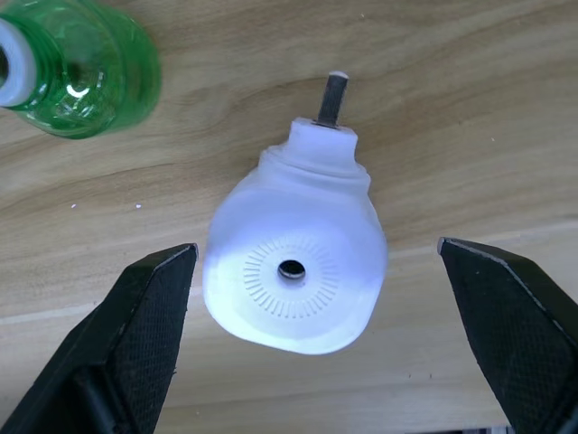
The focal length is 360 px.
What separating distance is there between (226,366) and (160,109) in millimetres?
126

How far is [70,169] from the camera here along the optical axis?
0.144 m

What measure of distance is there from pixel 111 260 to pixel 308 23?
5.06 inches

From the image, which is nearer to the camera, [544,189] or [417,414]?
[544,189]

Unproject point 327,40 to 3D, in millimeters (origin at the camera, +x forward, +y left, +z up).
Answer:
(118, -12, 59)

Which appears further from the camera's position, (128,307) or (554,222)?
(554,222)

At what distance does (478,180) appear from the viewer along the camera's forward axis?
0.425 feet

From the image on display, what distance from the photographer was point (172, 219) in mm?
148

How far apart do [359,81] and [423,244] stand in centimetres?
6.7

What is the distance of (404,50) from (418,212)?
0.191 ft

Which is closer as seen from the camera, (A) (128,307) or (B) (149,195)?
(A) (128,307)

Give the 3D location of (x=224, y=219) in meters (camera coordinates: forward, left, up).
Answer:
(0.101, 0.019, -0.001)

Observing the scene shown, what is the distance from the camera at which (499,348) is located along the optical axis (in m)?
0.075

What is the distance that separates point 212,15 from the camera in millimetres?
119

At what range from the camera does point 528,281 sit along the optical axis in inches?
2.72

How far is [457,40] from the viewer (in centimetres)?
11.4

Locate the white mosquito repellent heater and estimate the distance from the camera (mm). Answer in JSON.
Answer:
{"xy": [293, 262], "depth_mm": 102}

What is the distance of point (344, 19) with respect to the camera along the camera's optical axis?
0.115 meters
